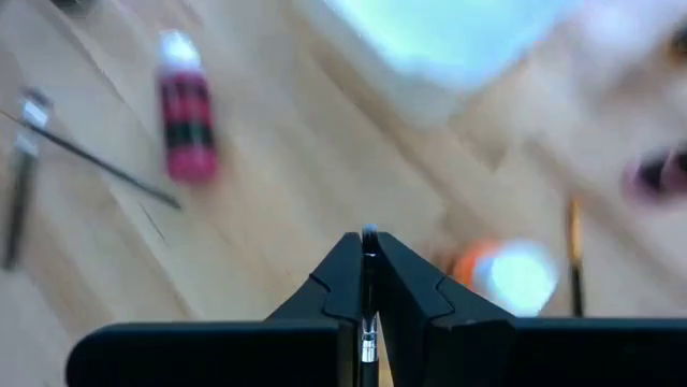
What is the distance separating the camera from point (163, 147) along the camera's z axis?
258 mm

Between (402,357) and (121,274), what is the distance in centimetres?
23.1

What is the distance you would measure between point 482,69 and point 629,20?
128mm

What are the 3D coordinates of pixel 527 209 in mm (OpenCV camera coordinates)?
(130, 13, 243)

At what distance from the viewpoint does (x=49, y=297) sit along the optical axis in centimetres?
23.5

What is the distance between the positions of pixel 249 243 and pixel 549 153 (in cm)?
22.3

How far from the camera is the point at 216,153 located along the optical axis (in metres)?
0.256

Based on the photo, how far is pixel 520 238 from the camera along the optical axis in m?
0.238

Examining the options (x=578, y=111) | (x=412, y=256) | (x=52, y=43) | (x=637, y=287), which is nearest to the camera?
(x=412, y=256)

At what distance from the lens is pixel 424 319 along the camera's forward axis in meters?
0.063

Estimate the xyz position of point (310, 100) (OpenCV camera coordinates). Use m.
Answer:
(-0.023, -0.068, 0.264)

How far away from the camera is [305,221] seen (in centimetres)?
24.4

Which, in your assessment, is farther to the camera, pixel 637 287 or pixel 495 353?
pixel 637 287

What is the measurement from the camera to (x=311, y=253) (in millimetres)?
239

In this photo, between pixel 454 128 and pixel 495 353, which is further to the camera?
pixel 454 128

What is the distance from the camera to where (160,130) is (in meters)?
0.261

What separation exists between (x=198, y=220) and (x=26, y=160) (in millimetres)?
141

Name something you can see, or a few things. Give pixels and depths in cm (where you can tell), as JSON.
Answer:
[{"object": "orange bottle", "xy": [505, 272], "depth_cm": 13.9}, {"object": "thin brush", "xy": [367, 290]}]
